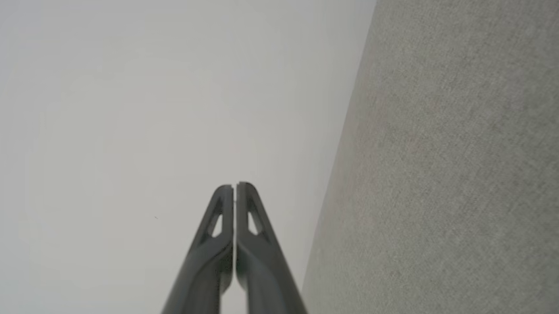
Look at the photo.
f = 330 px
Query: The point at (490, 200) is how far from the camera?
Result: roughly 7.5 inches
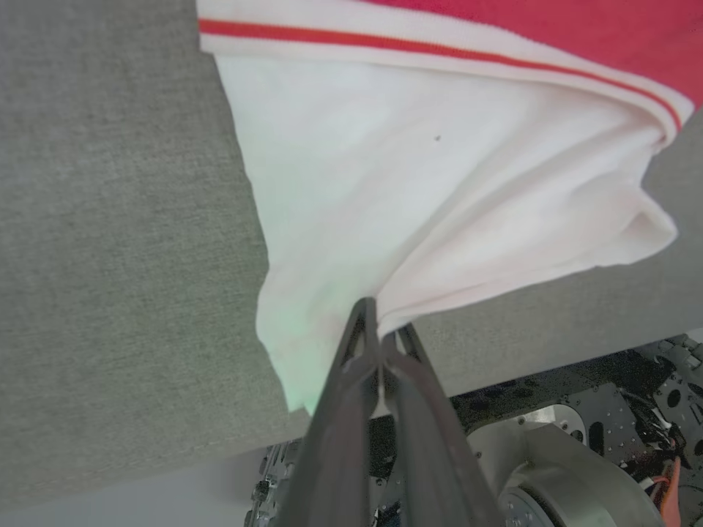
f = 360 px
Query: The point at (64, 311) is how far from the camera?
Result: roughly 5.5 inches
